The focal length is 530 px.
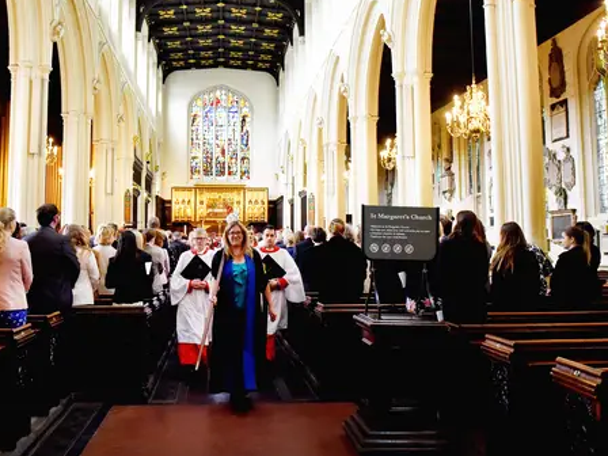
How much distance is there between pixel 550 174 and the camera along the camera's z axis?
14.4 metres

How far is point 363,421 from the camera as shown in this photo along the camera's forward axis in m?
3.55

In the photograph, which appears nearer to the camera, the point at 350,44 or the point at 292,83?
the point at 350,44

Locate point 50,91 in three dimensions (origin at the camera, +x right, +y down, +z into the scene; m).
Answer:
(-8.50, -4.59, 17.17)

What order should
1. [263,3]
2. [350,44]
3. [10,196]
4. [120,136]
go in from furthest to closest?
1. [263,3]
2. [120,136]
3. [350,44]
4. [10,196]

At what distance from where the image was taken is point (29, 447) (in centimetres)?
339

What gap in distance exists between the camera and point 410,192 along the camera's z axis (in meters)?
10.1

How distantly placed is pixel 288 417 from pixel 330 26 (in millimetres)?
13947

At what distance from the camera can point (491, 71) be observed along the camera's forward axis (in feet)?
23.5

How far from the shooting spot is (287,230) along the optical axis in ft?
34.7

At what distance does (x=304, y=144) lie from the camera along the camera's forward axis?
20045mm

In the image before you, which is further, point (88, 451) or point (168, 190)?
point (168, 190)

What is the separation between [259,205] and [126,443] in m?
23.5

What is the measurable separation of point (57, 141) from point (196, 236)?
1790 cm

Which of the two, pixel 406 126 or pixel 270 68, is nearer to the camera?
pixel 406 126

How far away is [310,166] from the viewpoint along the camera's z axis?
18.4 m

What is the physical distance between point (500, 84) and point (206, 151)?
76.0 ft

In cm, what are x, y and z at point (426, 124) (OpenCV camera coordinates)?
(224, -192, 1010)

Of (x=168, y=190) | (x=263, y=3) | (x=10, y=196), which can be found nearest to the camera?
(x=10, y=196)

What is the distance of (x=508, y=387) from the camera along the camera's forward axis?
3.14 meters

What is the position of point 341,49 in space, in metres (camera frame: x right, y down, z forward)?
(0.96, -4.73, 14.26)

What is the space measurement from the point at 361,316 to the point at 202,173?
2585cm

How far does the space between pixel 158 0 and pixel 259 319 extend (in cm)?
1837
